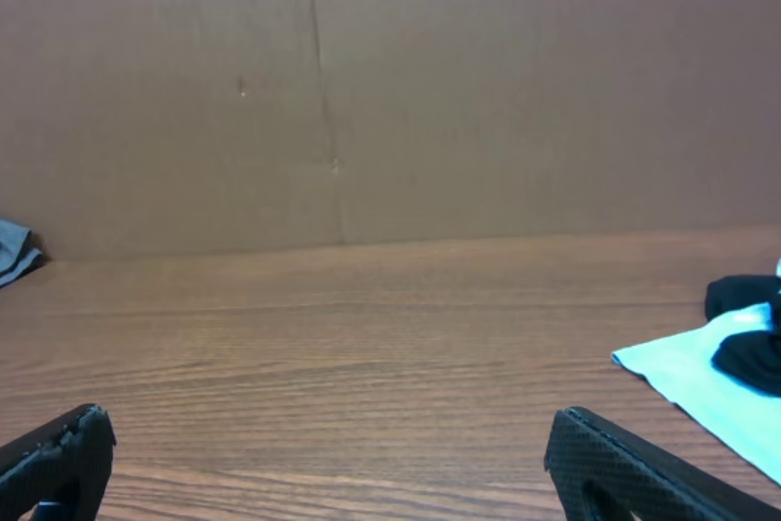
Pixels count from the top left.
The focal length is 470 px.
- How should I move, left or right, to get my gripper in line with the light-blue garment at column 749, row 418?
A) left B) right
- B
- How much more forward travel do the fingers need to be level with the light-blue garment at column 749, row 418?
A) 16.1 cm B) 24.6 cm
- A
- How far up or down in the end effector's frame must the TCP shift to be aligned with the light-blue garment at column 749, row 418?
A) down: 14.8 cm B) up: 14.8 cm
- A
